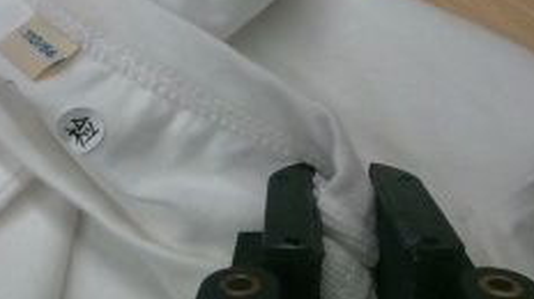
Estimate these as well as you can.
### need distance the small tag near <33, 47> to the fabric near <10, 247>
Roughly 5.1 cm in a straight line.

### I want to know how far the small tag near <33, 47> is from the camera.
Looks like 9.5 cm.

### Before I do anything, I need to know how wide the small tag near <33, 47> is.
Around 1.0 cm, I'd say.

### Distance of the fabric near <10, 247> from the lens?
About 11.8 cm from the camera.

